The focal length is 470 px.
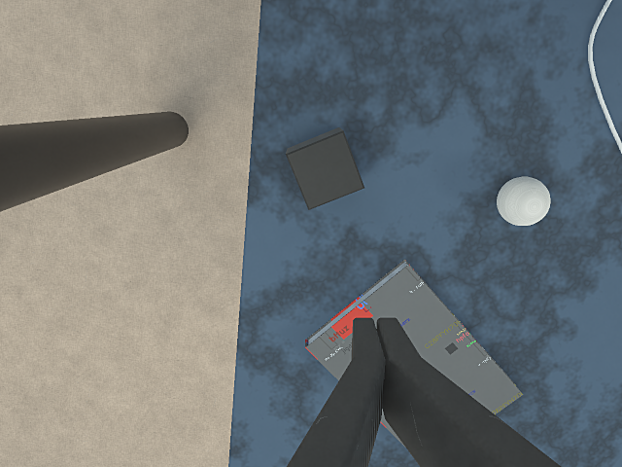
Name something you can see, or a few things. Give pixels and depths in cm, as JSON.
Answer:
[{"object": "ball", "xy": [523, 200], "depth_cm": 38.8}, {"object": "block", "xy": [325, 168], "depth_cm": 37.0}, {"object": "book", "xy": [426, 334], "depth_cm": 44.7}]

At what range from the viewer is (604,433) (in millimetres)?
500

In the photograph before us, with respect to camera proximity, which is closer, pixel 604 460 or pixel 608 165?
pixel 608 165

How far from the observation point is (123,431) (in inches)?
56.61

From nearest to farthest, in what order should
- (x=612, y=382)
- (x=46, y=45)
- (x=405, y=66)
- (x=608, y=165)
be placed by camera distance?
(x=405, y=66), (x=608, y=165), (x=612, y=382), (x=46, y=45)

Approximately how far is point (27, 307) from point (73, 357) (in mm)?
191

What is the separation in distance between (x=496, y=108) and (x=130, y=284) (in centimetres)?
114.7

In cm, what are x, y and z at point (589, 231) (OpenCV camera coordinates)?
(26.1, -0.2, 43.8)

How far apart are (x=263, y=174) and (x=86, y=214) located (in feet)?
3.28

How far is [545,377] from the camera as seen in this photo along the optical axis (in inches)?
18.92

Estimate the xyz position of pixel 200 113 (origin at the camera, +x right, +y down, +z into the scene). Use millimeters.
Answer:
(-279, -304, 1183)

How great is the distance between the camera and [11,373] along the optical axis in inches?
54.21

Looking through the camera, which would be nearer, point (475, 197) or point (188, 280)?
point (475, 197)

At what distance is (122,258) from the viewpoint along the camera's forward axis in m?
1.28

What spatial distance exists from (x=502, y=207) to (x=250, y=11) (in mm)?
934

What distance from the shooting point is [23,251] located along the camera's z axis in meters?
1.27

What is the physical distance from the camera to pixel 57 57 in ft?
3.75

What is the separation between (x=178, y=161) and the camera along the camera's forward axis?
1.22 meters
